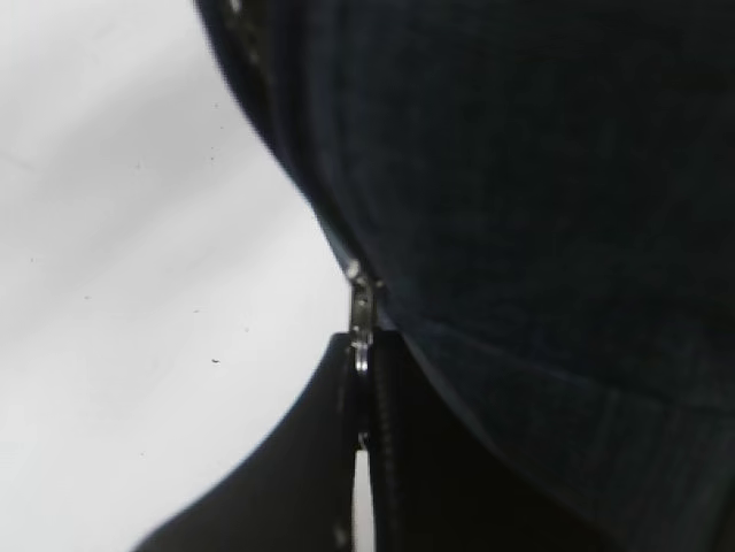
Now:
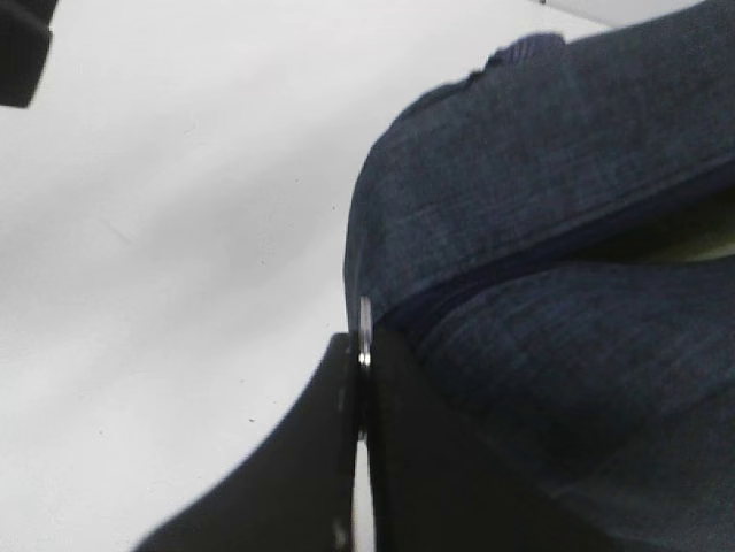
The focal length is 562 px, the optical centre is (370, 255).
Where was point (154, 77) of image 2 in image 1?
out of view
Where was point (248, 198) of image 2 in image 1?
[178, 88]
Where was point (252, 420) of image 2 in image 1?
[215, 360]
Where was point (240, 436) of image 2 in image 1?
[198, 386]
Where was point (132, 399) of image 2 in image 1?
[43, 364]
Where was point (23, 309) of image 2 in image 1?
out of view
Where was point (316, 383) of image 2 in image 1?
on the gripper
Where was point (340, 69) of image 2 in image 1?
out of view
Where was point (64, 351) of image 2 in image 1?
out of view
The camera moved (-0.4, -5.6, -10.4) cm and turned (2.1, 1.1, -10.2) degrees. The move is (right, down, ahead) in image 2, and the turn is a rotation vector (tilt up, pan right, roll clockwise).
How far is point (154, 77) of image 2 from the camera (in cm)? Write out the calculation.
In image 1: out of view, so can't triangulate
Depth by eye ≈ 51.2 cm
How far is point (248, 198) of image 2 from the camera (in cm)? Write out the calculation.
In image 1: (178, 88)
Lens distortion: small
With the camera's turn undone = (178, 88) rotated by (-2.1, -1.1, 10.2) degrees = (199, 77)
Disparity in y = 77 − 198 = -121 px
Pixels from centre = 77 − 255 = -178 px
Depth = (focal length × move down − pixels from centre × move ahead) / disparity = (562 × (-5.6) − (-178) × (-10.4)) / (-121) = (-3147.2 − 1851.2) / (-121) = -4998.4 / (-121) = 41.3 cm
